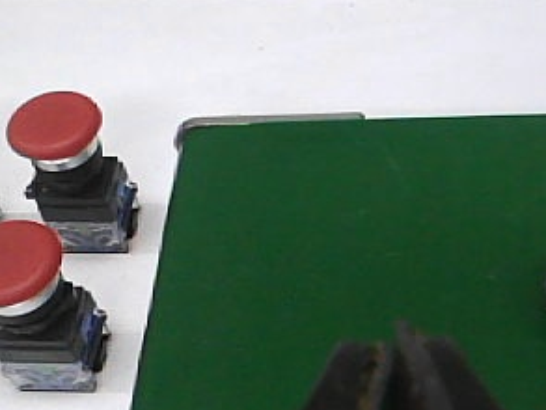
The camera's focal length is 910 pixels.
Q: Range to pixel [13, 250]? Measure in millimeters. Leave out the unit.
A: 350
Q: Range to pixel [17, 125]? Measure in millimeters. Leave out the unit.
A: 394
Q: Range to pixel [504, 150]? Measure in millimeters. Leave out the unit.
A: 360
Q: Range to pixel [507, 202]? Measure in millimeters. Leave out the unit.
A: 344
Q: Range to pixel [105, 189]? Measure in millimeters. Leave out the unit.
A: 415
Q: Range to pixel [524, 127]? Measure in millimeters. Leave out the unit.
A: 366
